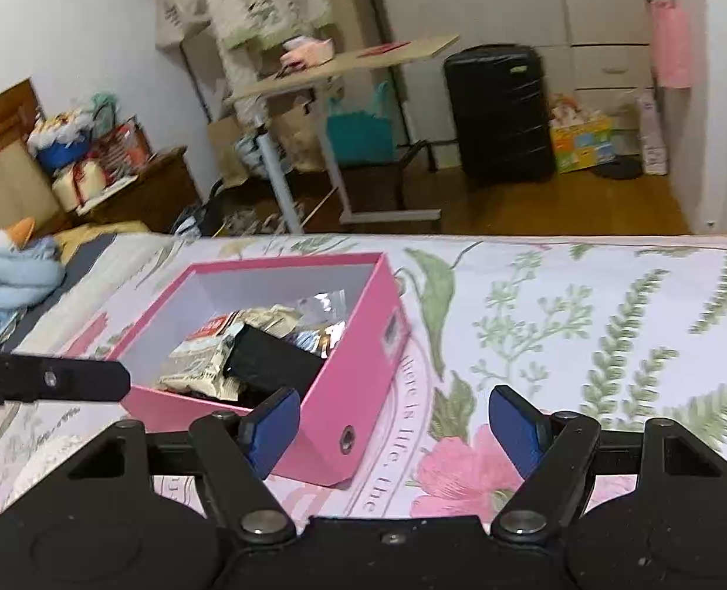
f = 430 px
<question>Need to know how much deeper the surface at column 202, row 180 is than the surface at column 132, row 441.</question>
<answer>1.87 m</answer>
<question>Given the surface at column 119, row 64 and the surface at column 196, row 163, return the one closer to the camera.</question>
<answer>the surface at column 119, row 64</answer>
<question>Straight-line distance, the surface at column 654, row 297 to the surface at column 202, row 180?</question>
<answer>1.97 m</answer>
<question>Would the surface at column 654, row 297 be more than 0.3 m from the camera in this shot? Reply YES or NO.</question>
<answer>YES</answer>
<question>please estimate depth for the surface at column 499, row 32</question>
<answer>1.40 m</answer>
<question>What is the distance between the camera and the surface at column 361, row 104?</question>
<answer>1.81 m</answer>
